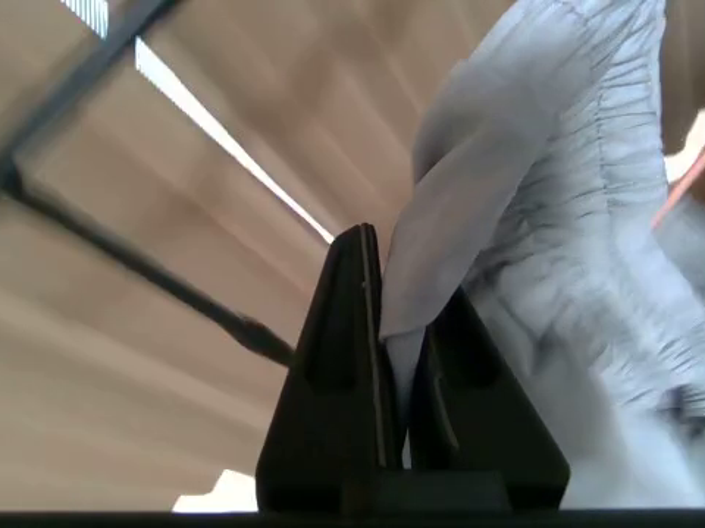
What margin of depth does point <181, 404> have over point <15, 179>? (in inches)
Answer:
27.0
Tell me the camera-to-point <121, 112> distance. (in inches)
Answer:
24.0
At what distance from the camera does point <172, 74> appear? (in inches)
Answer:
23.4
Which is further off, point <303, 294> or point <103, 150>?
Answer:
point <303, 294>
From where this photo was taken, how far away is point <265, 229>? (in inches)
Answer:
32.1
